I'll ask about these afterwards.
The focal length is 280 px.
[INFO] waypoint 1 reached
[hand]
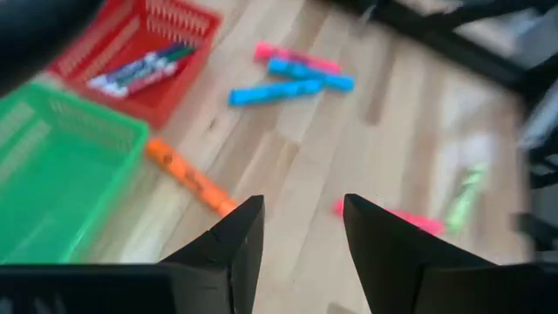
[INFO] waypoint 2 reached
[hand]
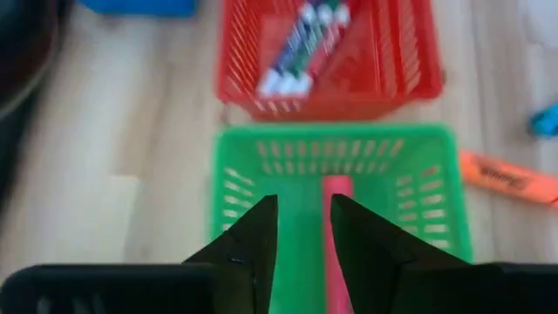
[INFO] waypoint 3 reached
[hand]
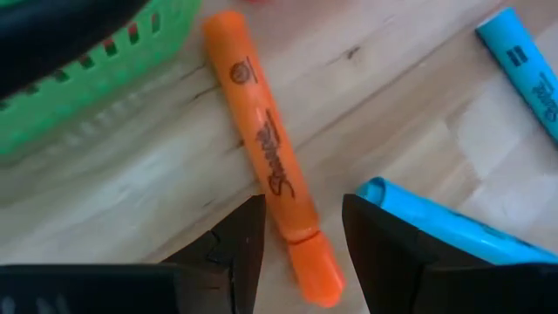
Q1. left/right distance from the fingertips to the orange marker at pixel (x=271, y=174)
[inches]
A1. 0.5 inches to the left

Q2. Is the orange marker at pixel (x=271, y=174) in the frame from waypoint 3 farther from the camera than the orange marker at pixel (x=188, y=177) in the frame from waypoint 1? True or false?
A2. false

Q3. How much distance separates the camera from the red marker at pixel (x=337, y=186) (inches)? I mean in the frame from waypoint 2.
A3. 6.7 inches

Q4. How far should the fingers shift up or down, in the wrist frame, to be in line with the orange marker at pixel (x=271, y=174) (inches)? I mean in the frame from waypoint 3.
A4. 0.5 inches up

